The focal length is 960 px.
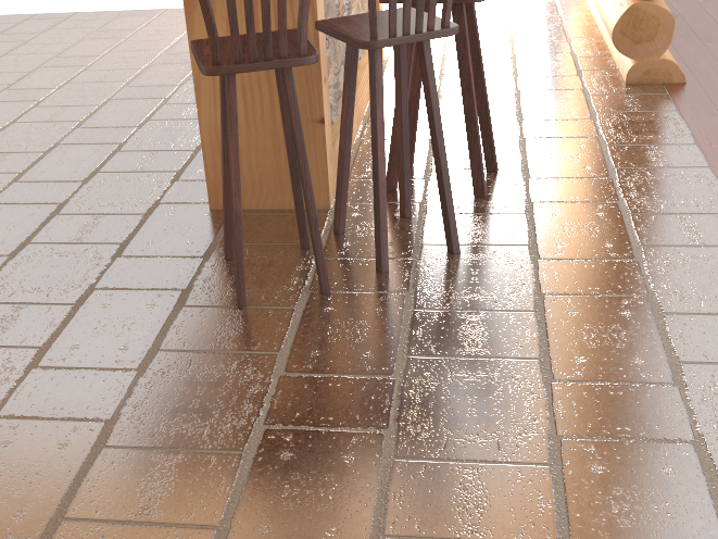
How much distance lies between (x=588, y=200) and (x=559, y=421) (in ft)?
5.24

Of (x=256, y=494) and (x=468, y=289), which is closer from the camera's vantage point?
(x=256, y=494)

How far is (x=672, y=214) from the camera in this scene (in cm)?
391

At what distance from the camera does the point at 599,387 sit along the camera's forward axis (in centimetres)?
284

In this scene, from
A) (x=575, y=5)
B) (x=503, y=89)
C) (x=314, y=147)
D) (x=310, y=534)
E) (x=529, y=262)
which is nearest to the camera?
(x=310, y=534)

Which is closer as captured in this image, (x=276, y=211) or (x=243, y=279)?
(x=243, y=279)

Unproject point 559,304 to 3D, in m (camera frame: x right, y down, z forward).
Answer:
(0.68, 0.12, 3.29)

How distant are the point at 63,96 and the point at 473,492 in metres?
4.44

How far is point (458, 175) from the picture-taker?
4.41 m

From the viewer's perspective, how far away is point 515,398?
2813 millimetres

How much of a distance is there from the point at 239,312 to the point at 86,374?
58 centimetres

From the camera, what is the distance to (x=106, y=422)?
9.17 feet

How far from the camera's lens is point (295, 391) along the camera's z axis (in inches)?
114

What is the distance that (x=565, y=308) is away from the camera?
3273mm

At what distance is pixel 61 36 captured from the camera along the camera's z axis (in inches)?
296

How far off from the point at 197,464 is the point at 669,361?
1443 mm

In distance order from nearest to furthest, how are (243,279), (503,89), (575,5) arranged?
(243,279), (503,89), (575,5)

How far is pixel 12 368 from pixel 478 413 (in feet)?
4.93

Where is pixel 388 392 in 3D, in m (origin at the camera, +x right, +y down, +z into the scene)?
(0.09, 0.37, 2.87)

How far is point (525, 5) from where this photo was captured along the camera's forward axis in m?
7.55

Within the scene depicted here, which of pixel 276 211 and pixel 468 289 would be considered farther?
pixel 276 211

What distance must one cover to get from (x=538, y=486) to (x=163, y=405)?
3.67 ft

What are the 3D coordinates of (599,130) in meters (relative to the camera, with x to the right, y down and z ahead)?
(1.19, -0.69, 4.85)
